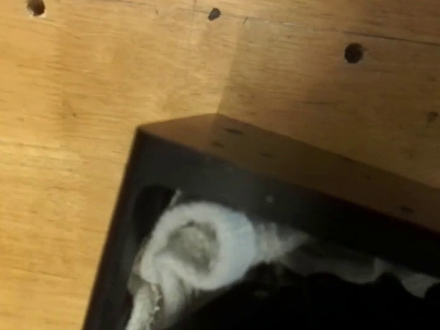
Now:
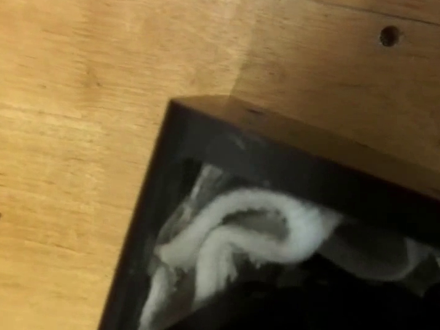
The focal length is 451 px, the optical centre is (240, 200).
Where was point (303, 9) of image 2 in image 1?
[267, 31]
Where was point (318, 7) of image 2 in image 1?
[281, 29]
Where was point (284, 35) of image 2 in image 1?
[251, 57]
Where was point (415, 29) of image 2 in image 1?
[377, 45]
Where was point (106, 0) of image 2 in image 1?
[76, 34]
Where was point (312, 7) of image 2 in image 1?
[276, 29]
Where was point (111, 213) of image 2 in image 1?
[94, 238]
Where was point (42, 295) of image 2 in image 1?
[31, 321]
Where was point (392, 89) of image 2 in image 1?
[360, 104]
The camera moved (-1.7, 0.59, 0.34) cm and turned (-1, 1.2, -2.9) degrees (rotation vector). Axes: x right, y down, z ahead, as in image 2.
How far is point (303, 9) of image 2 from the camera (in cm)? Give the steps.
Same point in image 1: (267, 31)
Lens distortion: small
With the camera's turn undone = (267, 31) rotated by (1, -1.2, 2.9) degrees = (266, 24)
Disparity in x = 266 − 303 = -37 px
Pixels from centre = 266 − 240 = 26 px
Depth = (focal length × move right − pixels from centre × move ahead) ÷ disparity = (451 × (-1.7) − 26 × 0.34) ÷ (-37) = (-766.7 − 8.84) ÷ (-37) = -775.54 ÷ (-37) = 21.0 cm
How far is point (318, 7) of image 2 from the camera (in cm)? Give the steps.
Same point in image 1: (281, 29)
Lens distortion: small
With the camera's turn undone = (281, 29) rotated by (1, -1.2, 2.9) degrees = (281, 22)
Disparity in x = 281 − 318 = -37 px
Pixels from centre = 281 − 240 = 41 px
Depth = (focal length × move right − pixels from centre × move ahead) ÷ disparity = (451 × (-1.7) − 41 × 0.34) ÷ (-37) = (-766.7 − 13.94) ÷ (-37) = -780.64 ÷ (-37) = 21.1 cm
